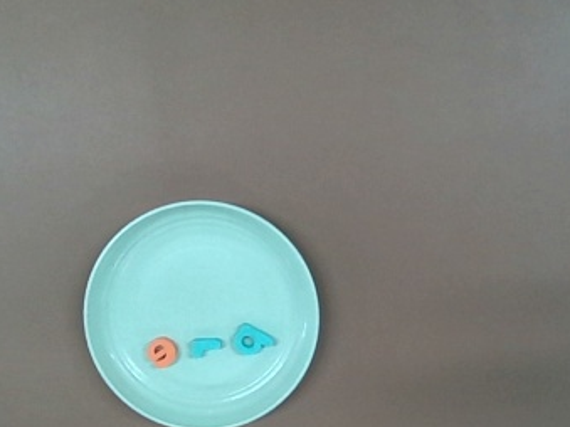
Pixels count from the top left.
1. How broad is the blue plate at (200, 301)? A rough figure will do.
20 cm
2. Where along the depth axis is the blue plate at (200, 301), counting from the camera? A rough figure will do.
56 cm
